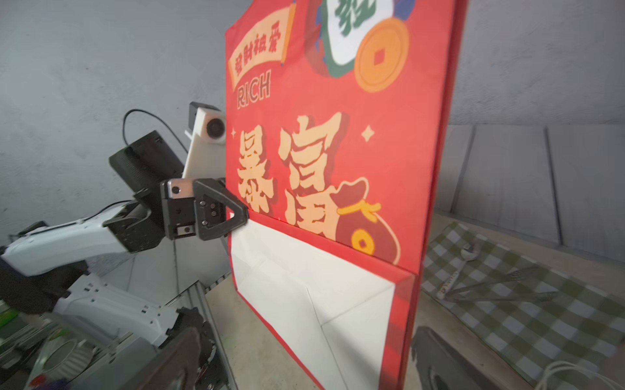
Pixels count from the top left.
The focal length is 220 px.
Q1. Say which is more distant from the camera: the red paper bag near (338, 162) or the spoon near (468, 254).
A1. the spoon

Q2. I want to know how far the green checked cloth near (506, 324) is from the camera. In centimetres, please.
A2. around 38.6 cm

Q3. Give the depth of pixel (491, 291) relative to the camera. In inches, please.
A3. around 17.1 in

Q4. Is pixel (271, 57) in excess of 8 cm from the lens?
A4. yes

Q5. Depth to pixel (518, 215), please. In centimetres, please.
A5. around 50.2 cm

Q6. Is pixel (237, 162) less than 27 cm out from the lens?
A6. yes

